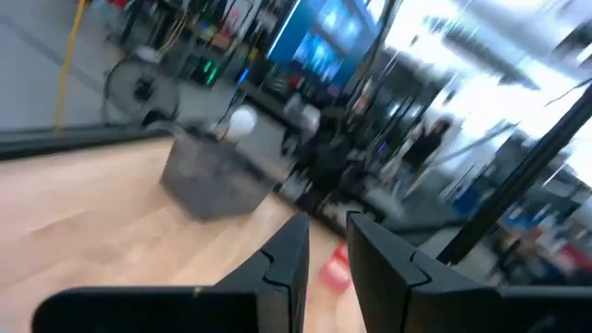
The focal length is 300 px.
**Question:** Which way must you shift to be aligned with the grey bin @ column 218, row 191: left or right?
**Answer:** left

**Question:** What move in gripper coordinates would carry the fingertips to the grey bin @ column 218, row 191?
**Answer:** 13.5 centimeters to the left, 13.4 centimeters down, 32.8 centimeters forward

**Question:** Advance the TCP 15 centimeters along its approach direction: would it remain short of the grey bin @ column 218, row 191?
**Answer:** yep

